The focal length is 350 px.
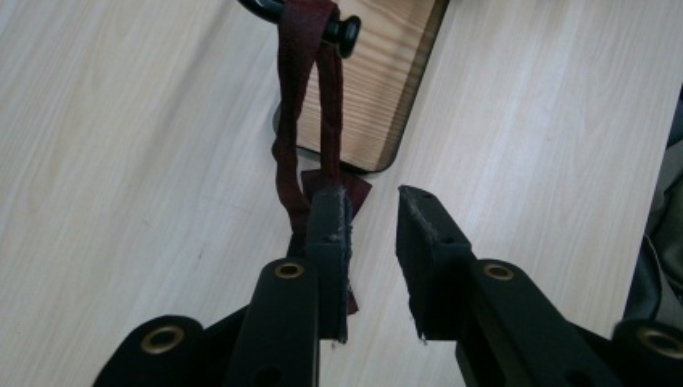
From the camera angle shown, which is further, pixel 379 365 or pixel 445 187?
pixel 445 187

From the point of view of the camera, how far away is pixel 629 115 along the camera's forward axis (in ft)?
1.02

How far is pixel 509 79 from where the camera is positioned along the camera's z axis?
1.027 ft

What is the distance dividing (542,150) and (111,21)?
0.40 metres

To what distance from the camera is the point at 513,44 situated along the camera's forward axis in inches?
12.51

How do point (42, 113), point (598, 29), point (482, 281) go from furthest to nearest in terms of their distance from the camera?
point (598, 29) → point (42, 113) → point (482, 281)

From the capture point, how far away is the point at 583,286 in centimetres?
29.2

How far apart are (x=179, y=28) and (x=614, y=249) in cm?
42.5

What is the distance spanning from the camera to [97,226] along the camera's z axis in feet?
0.93

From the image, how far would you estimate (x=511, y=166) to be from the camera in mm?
303

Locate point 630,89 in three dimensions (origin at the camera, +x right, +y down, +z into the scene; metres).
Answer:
(0.263, -0.095, 0.316)

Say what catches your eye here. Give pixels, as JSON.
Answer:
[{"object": "strap", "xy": [302, 121]}]

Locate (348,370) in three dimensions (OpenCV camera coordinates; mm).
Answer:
(6, 140, 276)

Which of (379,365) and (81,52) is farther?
(81,52)

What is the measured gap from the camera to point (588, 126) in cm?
31.0

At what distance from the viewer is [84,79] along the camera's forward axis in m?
0.30

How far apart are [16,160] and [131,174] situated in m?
0.10

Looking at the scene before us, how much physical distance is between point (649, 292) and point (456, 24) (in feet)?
1.03
